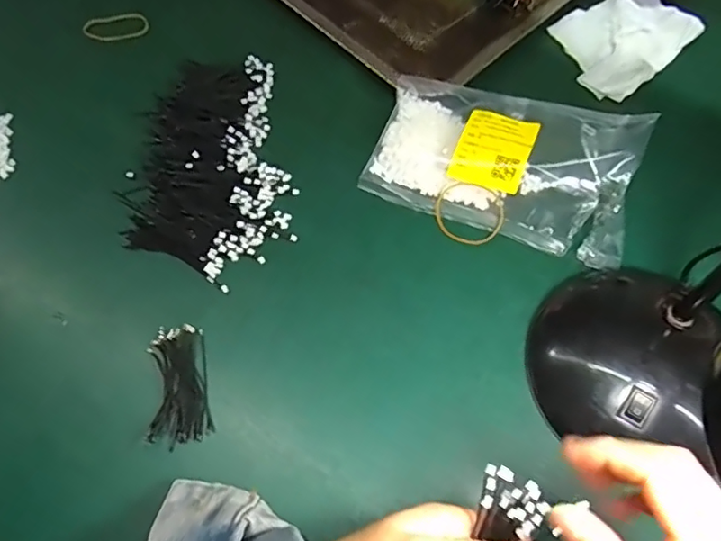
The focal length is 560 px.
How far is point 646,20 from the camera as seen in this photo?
48.0cm

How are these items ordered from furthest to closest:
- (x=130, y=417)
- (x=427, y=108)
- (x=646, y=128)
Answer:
(x=427, y=108) → (x=646, y=128) → (x=130, y=417)

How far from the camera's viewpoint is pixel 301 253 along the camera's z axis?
401 mm

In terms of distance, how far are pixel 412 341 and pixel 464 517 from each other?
0.446 ft

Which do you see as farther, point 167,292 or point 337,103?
point 337,103

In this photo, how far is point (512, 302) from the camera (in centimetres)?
38.7

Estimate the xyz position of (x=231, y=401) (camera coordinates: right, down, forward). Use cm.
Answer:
(-8.3, 8.5, 35.5)

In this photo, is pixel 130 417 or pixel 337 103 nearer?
pixel 130 417

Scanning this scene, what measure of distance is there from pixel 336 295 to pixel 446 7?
29.1 cm

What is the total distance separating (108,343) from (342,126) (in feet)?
0.77

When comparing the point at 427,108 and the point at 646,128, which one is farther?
the point at 427,108

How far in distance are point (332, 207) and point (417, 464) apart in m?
0.19

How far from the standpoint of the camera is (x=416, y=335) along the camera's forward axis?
387 mm

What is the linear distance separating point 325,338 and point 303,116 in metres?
0.18

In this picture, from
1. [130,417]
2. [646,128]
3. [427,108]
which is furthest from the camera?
[427,108]

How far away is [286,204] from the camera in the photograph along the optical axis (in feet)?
1.36

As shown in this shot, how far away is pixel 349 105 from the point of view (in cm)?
44.5

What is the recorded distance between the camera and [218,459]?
0.34 metres

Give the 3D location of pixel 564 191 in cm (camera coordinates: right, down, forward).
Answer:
(14.3, -5.5, 39.4)

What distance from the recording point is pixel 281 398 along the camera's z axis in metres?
0.36

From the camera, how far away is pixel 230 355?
36.8 cm

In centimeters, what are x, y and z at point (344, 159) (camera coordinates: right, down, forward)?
(-1.3, -8.5, 42.7)

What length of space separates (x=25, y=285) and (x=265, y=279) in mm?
172
